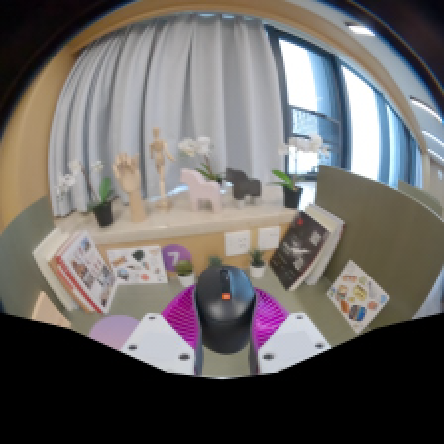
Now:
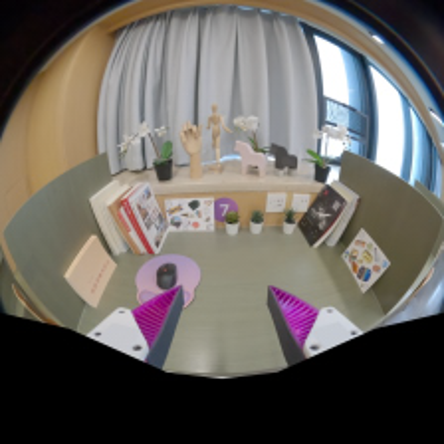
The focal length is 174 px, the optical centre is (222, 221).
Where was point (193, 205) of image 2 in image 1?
[137, 255]
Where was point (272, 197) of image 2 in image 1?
[232, 237]
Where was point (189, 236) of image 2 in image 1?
[141, 290]
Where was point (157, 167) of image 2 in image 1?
[95, 211]
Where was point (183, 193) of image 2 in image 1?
[124, 242]
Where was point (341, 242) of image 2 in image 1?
[325, 277]
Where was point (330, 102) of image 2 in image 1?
[296, 110]
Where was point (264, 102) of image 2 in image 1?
[219, 118]
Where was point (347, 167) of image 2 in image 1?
[326, 185]
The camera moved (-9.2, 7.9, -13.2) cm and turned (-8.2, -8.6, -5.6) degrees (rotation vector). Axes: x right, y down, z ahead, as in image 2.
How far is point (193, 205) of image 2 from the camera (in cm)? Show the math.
In image 1: (137, 255)
Lens distortion: too large to triangulate
Estimated depth ~ 72.3 cm
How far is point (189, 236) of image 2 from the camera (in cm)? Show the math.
In image 1: (141, 290)
Lens distortion: too large to triangulate
Estimated depth ~ 73.4 cm
